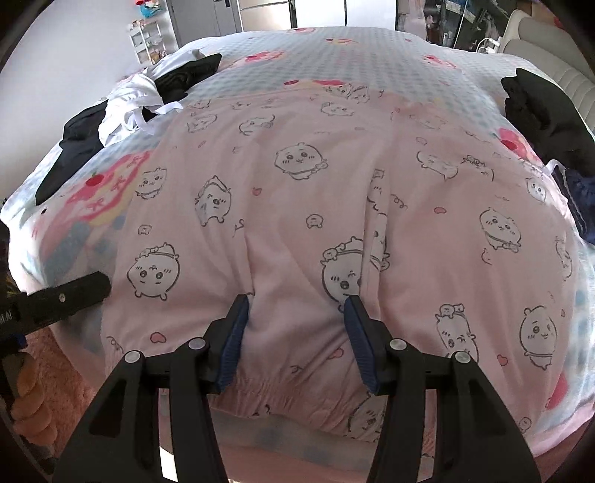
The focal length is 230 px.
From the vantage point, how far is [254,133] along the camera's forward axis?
0.662ft

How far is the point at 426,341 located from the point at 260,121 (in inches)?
9.36

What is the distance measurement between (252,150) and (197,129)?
0.095 m

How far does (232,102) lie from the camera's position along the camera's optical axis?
0.857 feet

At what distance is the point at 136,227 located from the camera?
0.153 metres

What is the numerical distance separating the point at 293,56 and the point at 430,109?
1.366 feet

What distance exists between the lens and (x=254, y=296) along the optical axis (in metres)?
0.112

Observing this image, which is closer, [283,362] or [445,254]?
[283,362]

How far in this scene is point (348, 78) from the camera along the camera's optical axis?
31.6 centimetres

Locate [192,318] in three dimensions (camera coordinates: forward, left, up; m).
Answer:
(0.110, 0.056, -0.041)

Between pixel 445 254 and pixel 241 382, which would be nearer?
pixel 241 382

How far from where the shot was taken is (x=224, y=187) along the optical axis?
16.2 cm

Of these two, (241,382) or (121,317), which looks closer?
(241,382)

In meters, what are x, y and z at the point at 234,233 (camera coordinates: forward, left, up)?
(0.136, 0.037, 0.006)

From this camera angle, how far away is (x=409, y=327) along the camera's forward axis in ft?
0.332

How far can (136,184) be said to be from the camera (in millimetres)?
184

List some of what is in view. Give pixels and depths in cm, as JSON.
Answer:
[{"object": "pink garment", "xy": [297, 205], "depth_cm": 14.6}, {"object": "checked bed cover", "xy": [335, 55], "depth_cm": 42.8}]

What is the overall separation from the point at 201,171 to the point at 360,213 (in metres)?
0.133
